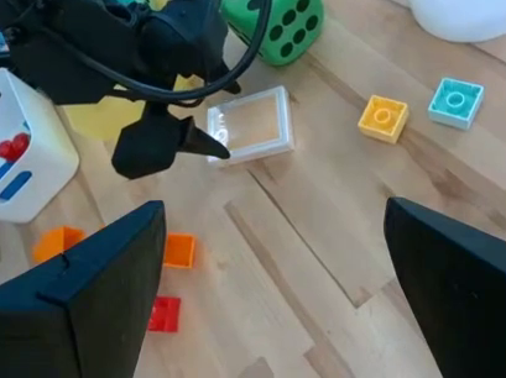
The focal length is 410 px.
Prompt: To bring the red block seen at column 163, row 323 horizontally closer to the teal block seen at column 454, row 105, is moving it leftward in the image the wrong way?
Response: Yes

Prompt: Loading items starting from the right side of the image, is the green die seen at column 298, row 8 loaded before or after the red block seen at column 163, row 323?
Response: Before

Prompt: Which of the teal block seen at column 454, row 105 or the green die seen at column 298, row 8 sits with a smaller gap to the image's upper border?
Response: The green die

Prompt: From the camera's view, is it untrue that the teal block seen at column 454, row 105 is not to the right of the green die seen at column 298, row 8?
Response: Yes

